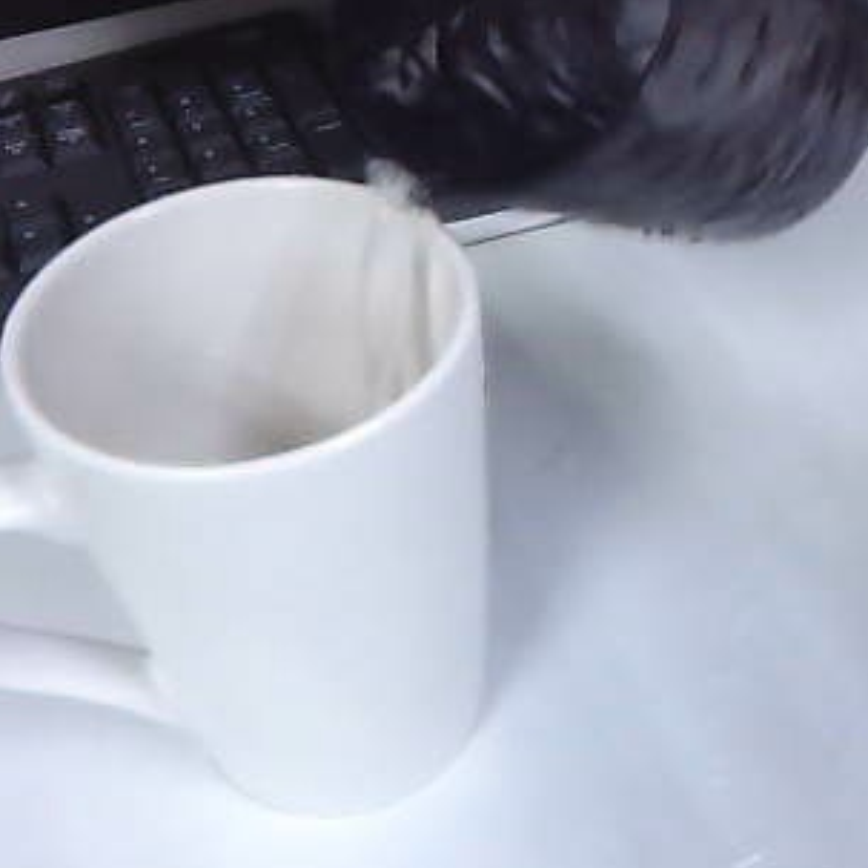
Would you mind estimating how wide the white cup is?
about 100 millimetres
